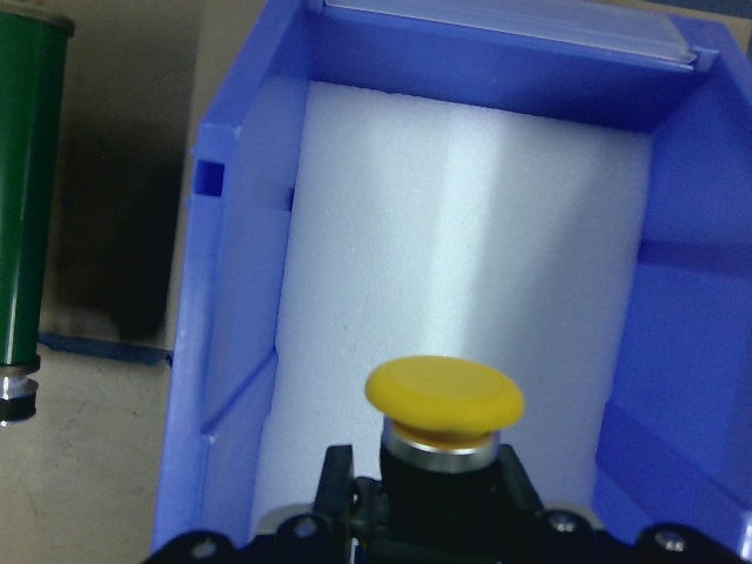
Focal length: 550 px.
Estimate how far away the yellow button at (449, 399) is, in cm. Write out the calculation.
Physical span ≈ 4.2 cm
Edge pixels: (365, 394), (523, 404)
Span in pixels = √((523 - 365)² + (404 - 394)²) = 158 px
Distance = focal length × physical span / span in pixels = 550 × 4.2 / 158 = 14.6 cm
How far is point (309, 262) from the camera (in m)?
0.274
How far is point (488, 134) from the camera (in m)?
0.269
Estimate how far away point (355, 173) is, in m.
0.270
